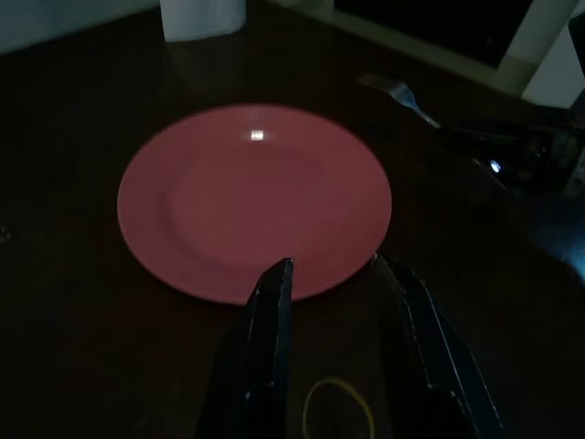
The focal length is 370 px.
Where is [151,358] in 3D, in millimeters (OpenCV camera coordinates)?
(-85, 83, 219)

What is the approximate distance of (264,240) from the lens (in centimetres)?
27.9

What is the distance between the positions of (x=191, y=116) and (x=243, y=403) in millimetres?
324

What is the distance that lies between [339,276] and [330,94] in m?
0.260

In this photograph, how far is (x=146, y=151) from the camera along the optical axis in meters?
0.310

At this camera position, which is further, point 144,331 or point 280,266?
point 144,331

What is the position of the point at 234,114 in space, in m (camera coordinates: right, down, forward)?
(-0.059, -0.100, 0.358)

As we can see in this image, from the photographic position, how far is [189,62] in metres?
0.460

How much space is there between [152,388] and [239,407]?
0.178 meters

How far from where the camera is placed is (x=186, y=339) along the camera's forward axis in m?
0.227

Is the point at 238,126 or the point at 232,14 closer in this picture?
the point at 238,126

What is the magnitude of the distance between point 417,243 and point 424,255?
12 millimetres

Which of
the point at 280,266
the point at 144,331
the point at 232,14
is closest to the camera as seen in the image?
the point at 280,266

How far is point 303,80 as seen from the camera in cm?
45.2

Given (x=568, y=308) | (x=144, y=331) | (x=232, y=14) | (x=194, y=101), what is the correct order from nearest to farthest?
(x=144, y=331)
(x=568, y=308)
(x=194, y=101)
(x=232, y=14)

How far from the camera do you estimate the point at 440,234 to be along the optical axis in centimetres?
30.2

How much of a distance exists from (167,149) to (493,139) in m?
0.266

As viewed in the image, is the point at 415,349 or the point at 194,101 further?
the point at 194,101

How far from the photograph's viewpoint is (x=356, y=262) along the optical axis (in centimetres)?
26.0

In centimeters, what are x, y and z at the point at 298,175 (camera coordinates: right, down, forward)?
(0.3, -3.8, 33.0)

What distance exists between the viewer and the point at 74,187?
300mm

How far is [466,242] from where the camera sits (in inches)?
11.79

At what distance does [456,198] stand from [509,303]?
0.103m
